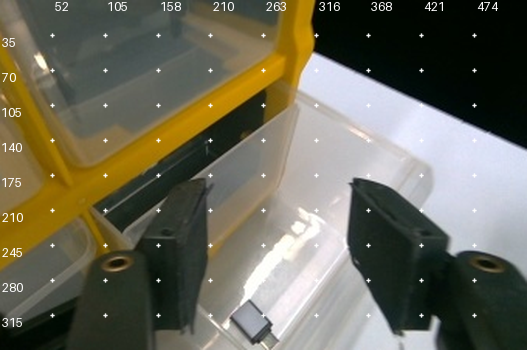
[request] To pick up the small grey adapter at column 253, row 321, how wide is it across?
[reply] about 1.3 centimeters
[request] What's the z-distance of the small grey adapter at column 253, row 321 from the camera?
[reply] about 17.4 centimeters
